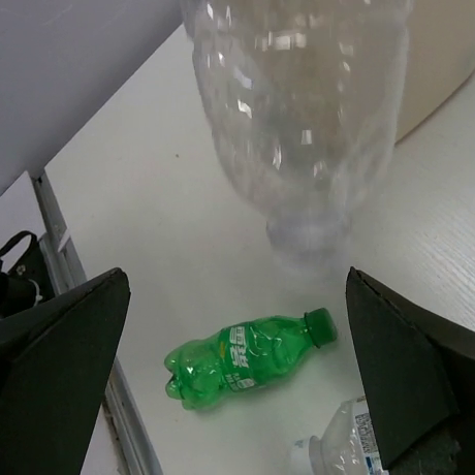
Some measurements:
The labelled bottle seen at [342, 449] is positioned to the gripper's right.
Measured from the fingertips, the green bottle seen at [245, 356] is 20.7 centimeters away.
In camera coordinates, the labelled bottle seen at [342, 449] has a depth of 27.4 centimeters.
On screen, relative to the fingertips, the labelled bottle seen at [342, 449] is lower.
